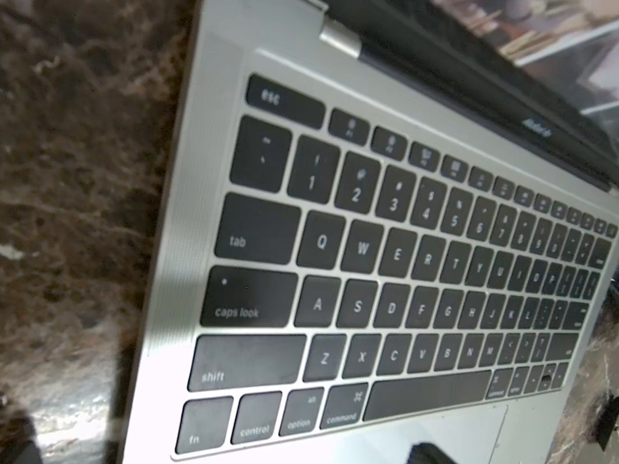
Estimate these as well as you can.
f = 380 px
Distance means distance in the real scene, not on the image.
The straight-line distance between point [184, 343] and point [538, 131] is 17 centimeters.
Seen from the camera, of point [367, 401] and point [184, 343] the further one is point [367, 401].
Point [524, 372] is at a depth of 24 centimeters.
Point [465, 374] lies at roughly 20 centimeters from the camera.
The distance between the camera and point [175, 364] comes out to 9 centimeters.
